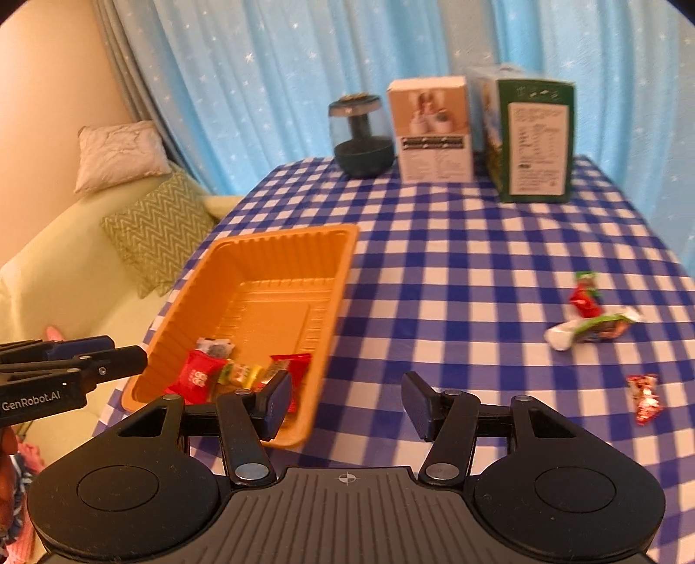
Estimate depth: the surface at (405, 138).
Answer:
0.517 metres
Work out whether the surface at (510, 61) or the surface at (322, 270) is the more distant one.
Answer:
The surface at (510, 61)
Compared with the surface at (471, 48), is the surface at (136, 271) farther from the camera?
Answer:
Yes
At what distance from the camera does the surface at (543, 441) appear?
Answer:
0.061 metres
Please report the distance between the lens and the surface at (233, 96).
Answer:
0.978 metres
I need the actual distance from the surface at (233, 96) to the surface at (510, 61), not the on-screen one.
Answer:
0.937 metres
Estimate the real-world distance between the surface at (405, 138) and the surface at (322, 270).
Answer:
0.296 metres
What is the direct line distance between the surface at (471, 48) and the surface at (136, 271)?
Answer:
1.334 metres
